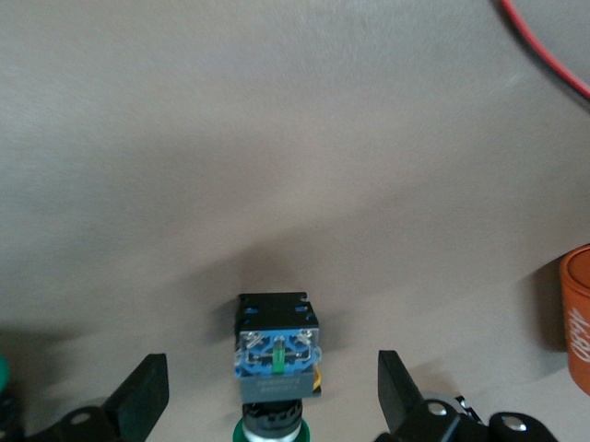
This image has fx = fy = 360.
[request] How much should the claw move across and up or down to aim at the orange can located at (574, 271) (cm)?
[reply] 15.4 right / 3.6 up
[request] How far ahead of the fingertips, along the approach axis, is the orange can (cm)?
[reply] 2.3
